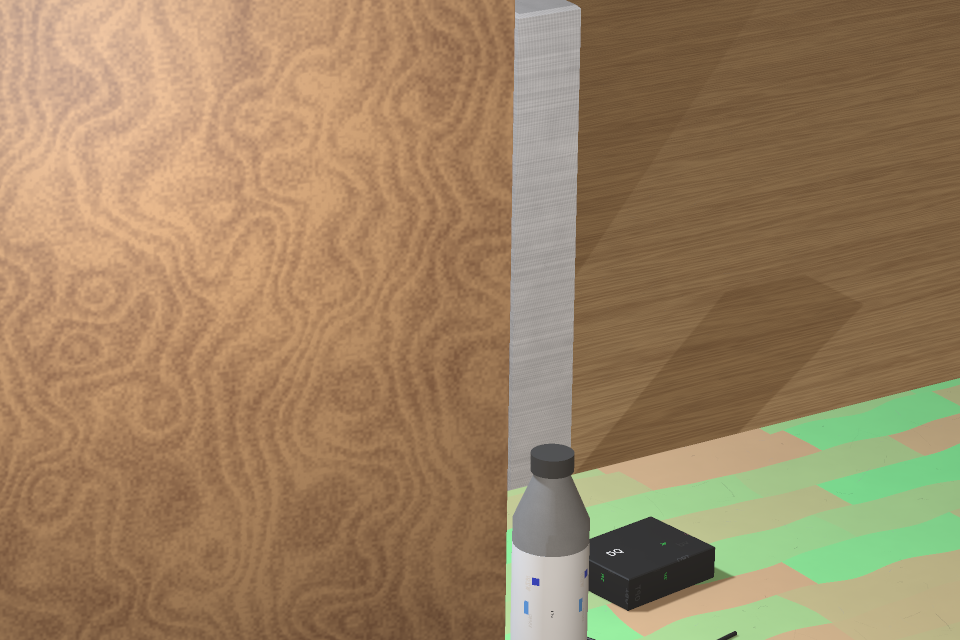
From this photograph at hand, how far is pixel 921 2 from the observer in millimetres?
6055

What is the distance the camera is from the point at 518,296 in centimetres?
349.3

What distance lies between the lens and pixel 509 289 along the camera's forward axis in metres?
1.818

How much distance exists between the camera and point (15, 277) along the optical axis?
5.619 feet

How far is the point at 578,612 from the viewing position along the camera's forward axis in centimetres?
220.1

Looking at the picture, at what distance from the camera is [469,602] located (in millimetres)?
1883

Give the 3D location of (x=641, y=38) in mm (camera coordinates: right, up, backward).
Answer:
(294, 512, -5812)

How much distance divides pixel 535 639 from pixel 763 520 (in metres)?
0.325

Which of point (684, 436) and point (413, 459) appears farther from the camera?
point (684, 436)

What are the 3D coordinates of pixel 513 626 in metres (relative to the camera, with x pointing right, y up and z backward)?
(0.023, -0.212, -2.214)

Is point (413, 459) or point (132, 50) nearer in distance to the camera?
point (132, 50)

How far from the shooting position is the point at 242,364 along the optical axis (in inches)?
69.96

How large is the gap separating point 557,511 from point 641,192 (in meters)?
2.879

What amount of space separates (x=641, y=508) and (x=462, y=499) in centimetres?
64.1

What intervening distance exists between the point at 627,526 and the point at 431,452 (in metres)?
0.574

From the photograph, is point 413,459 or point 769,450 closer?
point 413,459

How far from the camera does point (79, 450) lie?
176.1 cm
